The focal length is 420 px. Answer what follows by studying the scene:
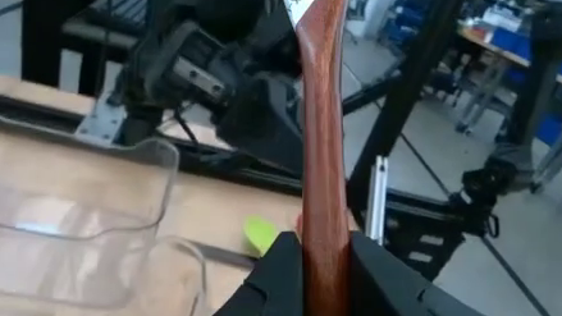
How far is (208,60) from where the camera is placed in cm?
29.2

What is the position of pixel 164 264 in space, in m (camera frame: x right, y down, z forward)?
(-0.131, 0.120, 0.464)

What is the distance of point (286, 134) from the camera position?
290 mm

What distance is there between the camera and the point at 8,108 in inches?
24.47

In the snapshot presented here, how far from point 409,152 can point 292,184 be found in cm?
333.1

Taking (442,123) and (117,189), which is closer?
(117,189)

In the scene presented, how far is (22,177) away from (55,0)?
0.517 meters

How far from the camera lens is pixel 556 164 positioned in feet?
12.807

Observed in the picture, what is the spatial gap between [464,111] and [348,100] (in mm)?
4816

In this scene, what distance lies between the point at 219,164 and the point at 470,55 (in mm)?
4968

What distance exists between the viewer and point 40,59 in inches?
36.02

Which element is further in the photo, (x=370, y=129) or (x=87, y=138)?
(x=370, y=129)

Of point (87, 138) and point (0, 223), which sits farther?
point (87, 138)

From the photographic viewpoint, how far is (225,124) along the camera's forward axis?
0.981ft

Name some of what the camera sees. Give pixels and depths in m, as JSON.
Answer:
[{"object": "brown spoon", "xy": [323, 132], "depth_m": 0.107}]

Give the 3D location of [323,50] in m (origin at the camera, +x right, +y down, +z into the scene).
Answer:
(0.012, -0.029, 0.115)

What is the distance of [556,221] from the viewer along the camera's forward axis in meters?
3.478

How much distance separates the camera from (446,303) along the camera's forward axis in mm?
65
